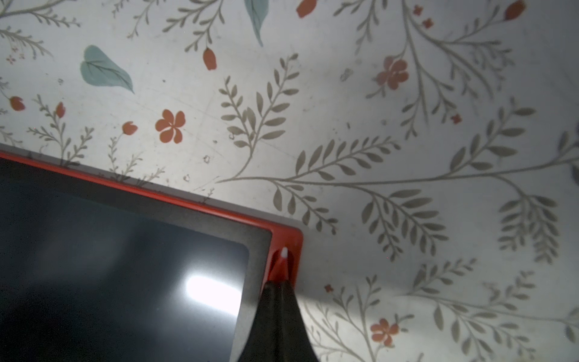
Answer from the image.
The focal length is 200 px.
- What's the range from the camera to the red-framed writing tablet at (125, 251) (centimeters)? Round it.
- It's about 10 cm away.
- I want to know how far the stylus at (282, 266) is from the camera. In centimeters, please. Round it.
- That's 9 cm.
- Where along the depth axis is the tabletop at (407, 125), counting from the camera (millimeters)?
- Looks like 90 mm.
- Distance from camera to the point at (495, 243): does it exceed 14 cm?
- nope
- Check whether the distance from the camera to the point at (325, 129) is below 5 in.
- yep
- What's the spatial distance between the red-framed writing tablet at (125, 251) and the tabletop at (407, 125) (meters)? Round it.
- ~0.15 m
